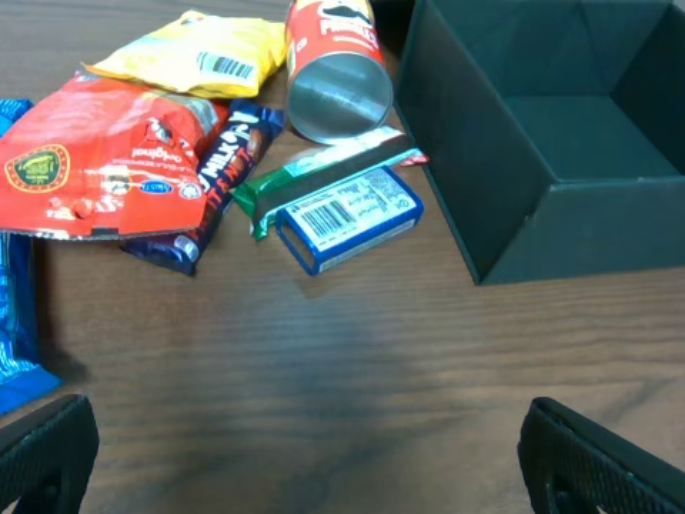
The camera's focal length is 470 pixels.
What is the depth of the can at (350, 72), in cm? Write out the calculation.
Real size ≈ 5.9 cm
Edges: (288, 72), (386, 72)
Apparent size = 386 − 288 = 98 px
Distance = focal length × real size ÷ apparent size = 470 × 5.9 ÷ 98 = 28.3 cm
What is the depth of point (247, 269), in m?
0.253
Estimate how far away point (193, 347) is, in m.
0.222
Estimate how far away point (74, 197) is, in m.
0.210
